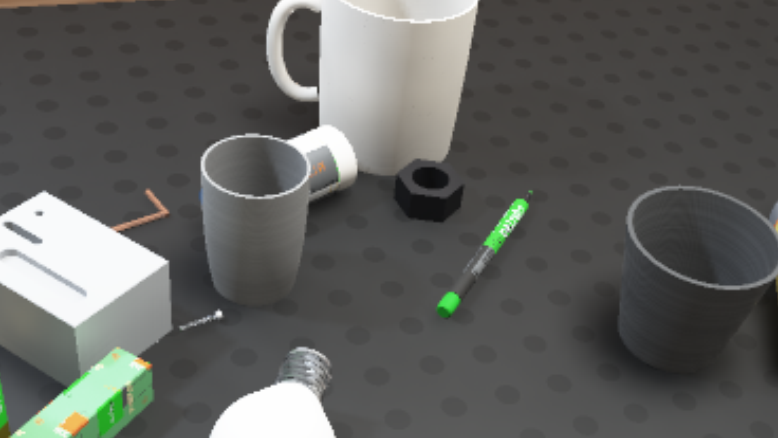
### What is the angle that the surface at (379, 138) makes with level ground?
about 87 degrees

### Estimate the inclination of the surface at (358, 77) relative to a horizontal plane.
about 89 degrees

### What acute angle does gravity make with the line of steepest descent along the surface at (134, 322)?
about 0 degrees

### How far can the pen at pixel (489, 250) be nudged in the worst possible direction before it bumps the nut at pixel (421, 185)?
about 0.030 m

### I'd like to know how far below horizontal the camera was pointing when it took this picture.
about 38 degrees

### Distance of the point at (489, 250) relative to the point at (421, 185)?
about 0.078 m

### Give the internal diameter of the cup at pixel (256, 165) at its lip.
about 0.054 m

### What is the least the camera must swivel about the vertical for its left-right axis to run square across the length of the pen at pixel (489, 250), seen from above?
about 23 degrees

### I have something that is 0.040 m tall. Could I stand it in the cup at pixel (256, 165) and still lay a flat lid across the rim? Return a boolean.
true

